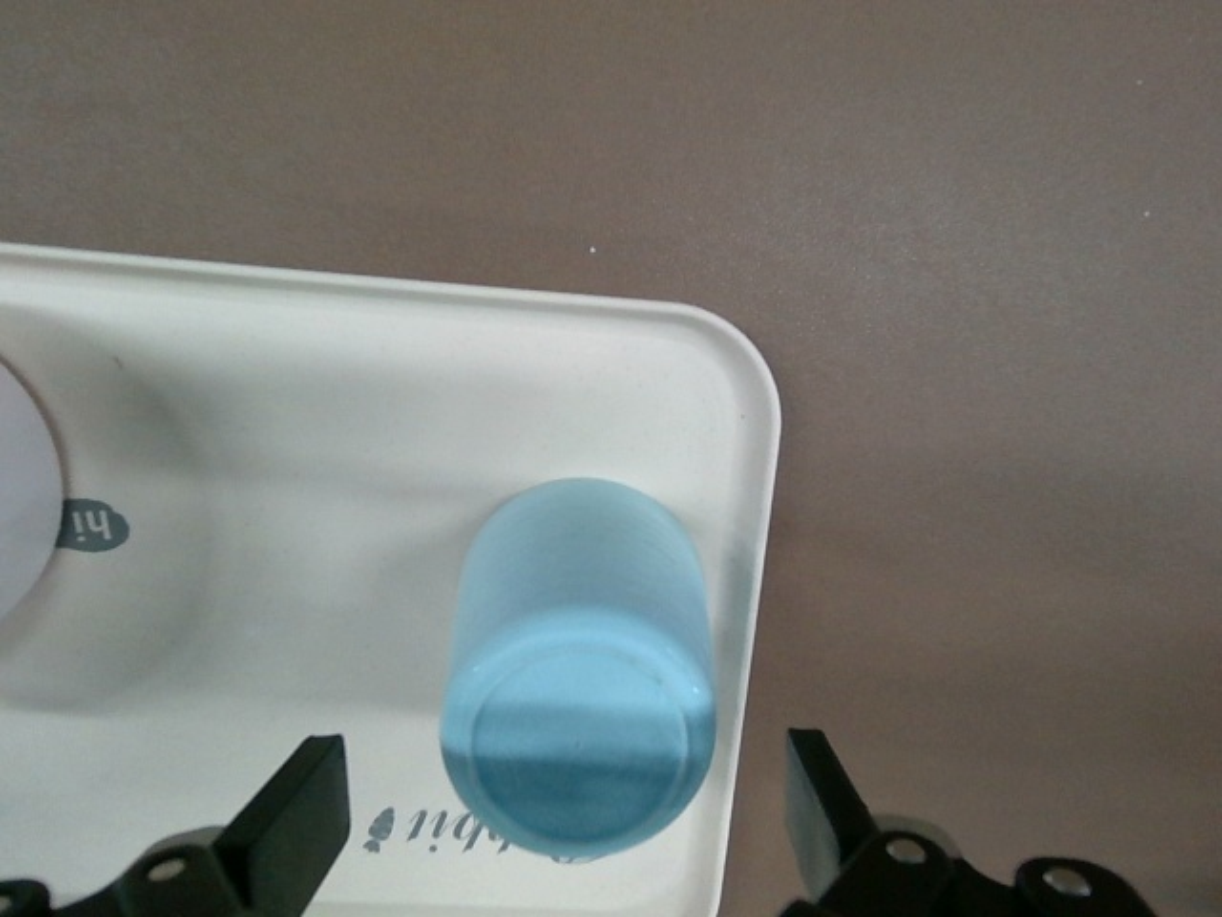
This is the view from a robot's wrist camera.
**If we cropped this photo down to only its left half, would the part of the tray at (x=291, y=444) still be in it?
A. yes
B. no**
A. yes

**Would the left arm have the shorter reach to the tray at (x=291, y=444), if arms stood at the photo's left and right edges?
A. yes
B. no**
A. yes

